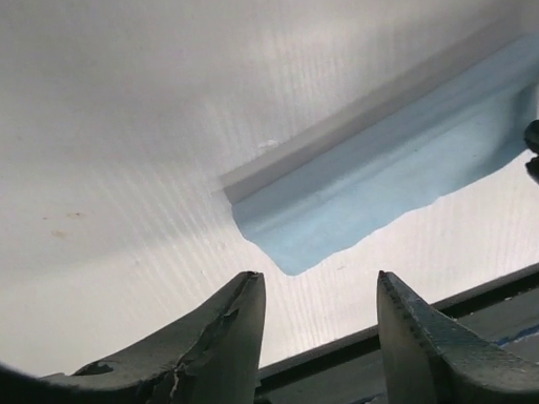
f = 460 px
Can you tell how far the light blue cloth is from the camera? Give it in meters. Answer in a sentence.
The camera is separated from the light blue cloth by 0.206 m.
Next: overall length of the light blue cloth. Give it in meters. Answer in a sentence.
From one end to the other, the light blue cloth is roughly 0.142 m.
